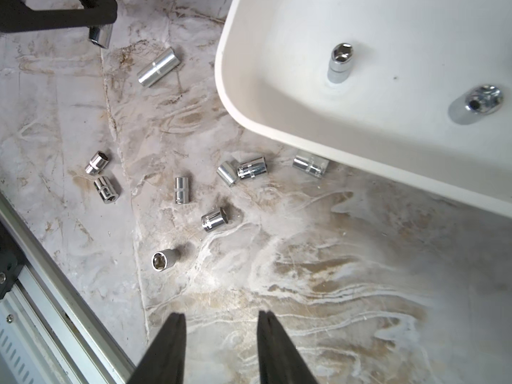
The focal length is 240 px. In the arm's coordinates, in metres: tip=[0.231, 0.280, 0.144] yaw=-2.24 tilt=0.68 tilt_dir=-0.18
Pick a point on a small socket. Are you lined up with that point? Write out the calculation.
Small socket: pixel (214, 219)
Spot straight below the gripper: (274, 267)
Error right in the image ~ -0.051 m
Error up in the image ~ 0.039 m
Image right, in the arm's axes = (cos(yaw), sin(yaw)) = (cos(-2.24), sin(-2.24)) = (-0.620, -0.784)
Image up, in the arm's axes = (-sin(yaw), cos(yaw)) = (0.784, -0.620)
Move = error right * image right + error up * image up = -0.051 * (-0.620, -0.784) + 0.039 * (0.784, -0.620) = (0.062, 0.016) m
New position = tip + move = (0.231, 0.280) + (0.062, 0.016) = (0.293, 0.296) m
Length of the move = sqrt(0.062**2 + 0.016**2) = 0.064 m
Lined up (within 0.02 m)? 0.064 >= 0.02, so no
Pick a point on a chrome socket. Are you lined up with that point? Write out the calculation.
Chrome socket: pixel (99, 159)
Spot straight below the gripper: (274, 267)
Error right in the image ~ -0.188 m
Error up in the image ~ 0.100 m
Image right, in the arm's axes = (cos(yaw), sin(yaw)) = (cos(-2.24), sin(-2.24)) = (-0.620, -0.784)
Image up, in the arm's axes = (-sin(yaw), cos(yaw)) = (0.784, -0.620)
Move = error right * image right + error up * image up = -0.188 * (-0.620, -0.784) + 0.100 * (0.784, -0.620) = (0.195, 0.085) m
New position = tip + move = (0.231, 0.280) + (0.195, 0.085) = (0.426, 0.365) m
Length of the move = sqrt(0.195**2 + 0.085**2) = 0.213 m
Lined up (within 0.02 m)? 0.213 >= 0.02, so no
